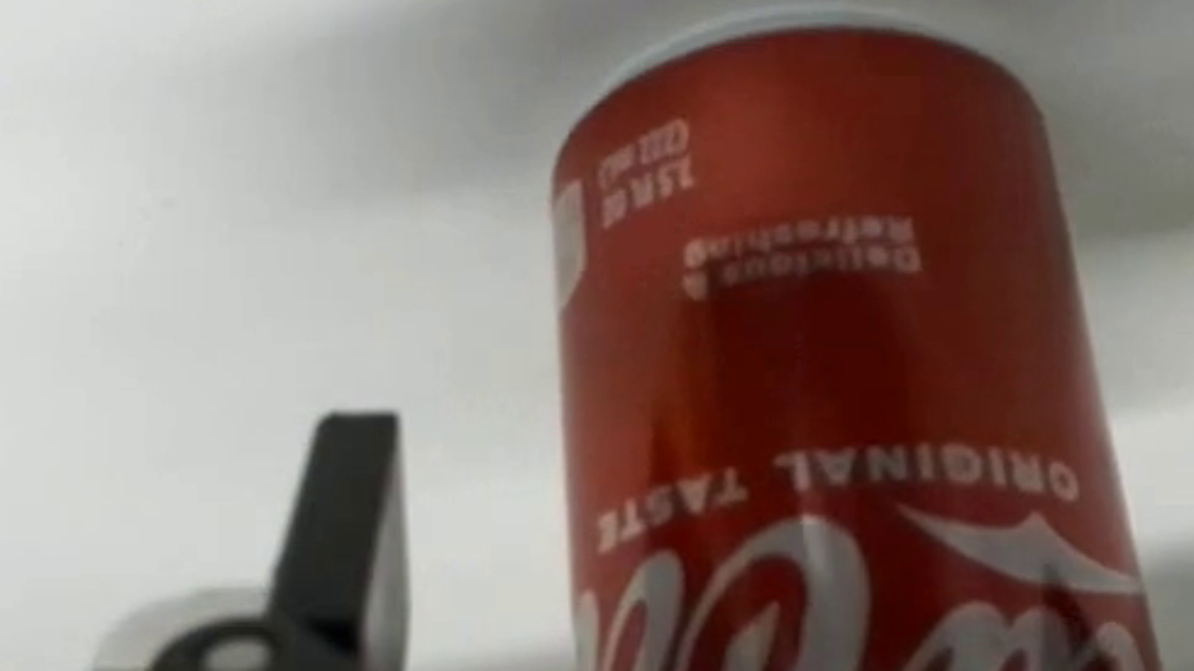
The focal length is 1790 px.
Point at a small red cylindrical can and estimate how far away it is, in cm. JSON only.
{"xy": [860, 611], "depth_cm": 15.5}
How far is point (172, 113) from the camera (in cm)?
19.9
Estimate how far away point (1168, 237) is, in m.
0.233
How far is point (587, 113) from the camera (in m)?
0.202
